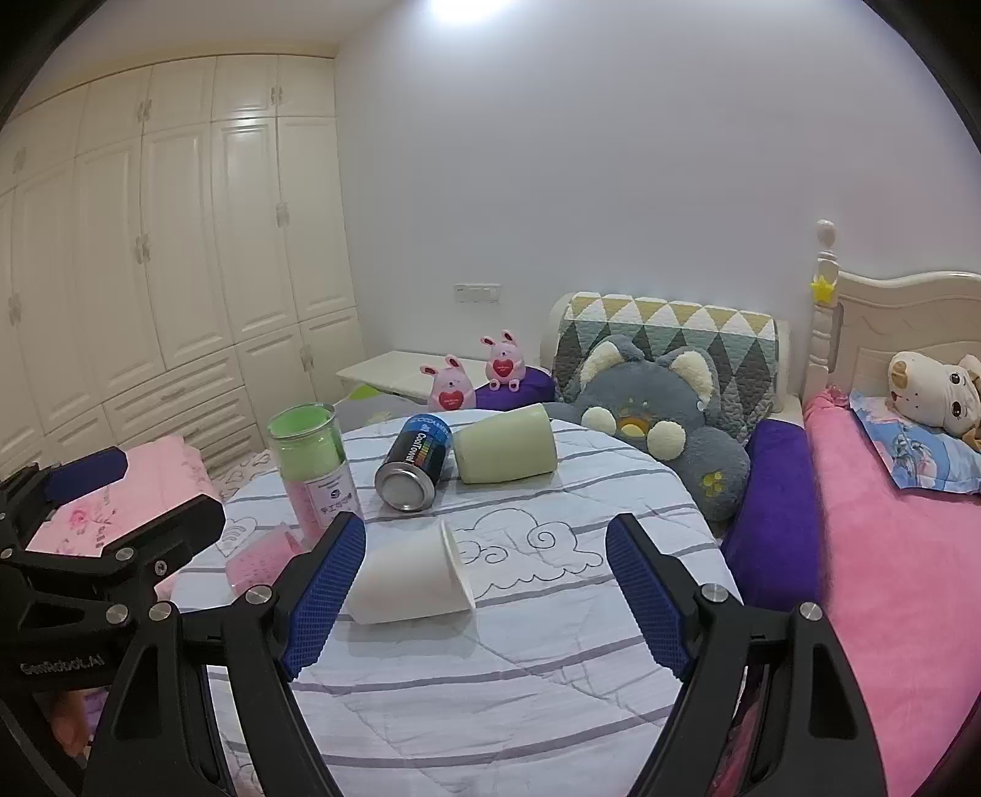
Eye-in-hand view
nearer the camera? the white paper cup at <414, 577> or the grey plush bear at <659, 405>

the white paper cup

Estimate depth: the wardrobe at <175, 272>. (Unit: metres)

1.211 metres

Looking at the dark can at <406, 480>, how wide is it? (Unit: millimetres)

57 millimetres

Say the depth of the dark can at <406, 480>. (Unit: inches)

14.3 inches

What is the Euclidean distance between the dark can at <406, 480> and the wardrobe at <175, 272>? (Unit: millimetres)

1763 millimetres

